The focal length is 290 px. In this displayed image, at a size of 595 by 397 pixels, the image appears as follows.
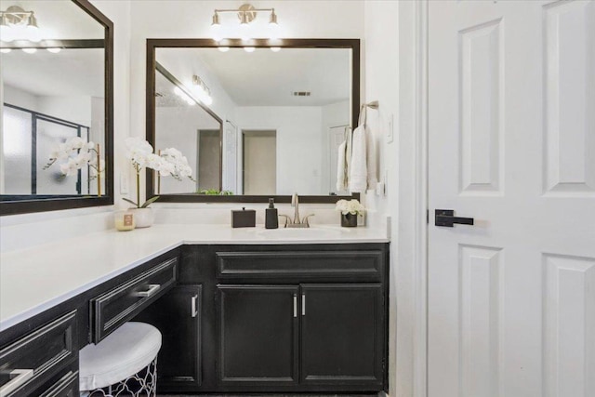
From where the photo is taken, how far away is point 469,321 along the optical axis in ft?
4.00

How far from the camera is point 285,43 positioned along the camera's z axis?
2.08m

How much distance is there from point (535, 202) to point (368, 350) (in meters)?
1.02

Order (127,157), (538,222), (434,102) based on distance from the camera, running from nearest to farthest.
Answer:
(538,222)
(434,102)
(127,157)

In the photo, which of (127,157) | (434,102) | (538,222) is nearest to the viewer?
(538,222)

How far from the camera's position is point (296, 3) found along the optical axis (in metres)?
2.07

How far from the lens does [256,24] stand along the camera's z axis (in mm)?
2064

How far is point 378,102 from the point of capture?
1741 mm

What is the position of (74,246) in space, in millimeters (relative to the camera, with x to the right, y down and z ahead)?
(-994, 216, 1309)

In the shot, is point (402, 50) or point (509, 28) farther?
point (402, 50)

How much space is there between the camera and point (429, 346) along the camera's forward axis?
1.32 m

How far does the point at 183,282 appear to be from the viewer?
58.8 inches

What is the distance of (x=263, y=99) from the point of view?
7.00 feet

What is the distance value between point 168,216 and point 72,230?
24.5 inches

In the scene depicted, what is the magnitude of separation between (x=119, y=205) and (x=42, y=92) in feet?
2.67

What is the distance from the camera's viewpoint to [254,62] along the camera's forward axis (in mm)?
2113

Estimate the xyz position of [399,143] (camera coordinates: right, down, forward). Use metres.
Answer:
(0.48, -0.26, 1.38)

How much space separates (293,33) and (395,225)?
153 centimetres

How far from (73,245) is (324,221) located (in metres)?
1.44

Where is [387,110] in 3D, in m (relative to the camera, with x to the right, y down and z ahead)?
(0.48, -0.47, 1.58)

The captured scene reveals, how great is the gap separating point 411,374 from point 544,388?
49 cm

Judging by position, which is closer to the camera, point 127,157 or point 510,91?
point 510,91

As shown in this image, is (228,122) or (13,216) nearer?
(13,216)
